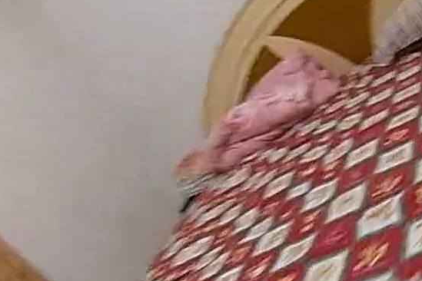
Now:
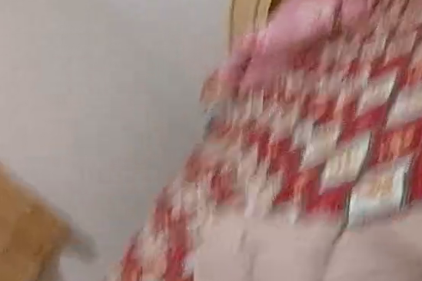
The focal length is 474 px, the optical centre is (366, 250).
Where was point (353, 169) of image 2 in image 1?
[355, 212]
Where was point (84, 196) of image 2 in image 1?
[68, 262]
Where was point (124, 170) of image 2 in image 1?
[104, 240]
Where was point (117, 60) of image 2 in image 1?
[97, 135]
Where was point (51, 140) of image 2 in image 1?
[38, 207]
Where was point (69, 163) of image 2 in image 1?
[54, 230]
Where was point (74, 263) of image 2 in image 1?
out of view
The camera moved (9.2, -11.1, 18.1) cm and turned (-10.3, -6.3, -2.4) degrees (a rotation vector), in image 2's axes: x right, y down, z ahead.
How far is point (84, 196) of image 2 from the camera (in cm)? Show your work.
Match in image 1: (68, 262)
Lens distortion: too large to triangulate
Depth ~ 186.7 cm
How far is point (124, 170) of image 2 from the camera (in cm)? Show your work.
Match in image 1: (104, 240)
Lens distortion: too large to triangulate
Depth ~ 206.6 cm
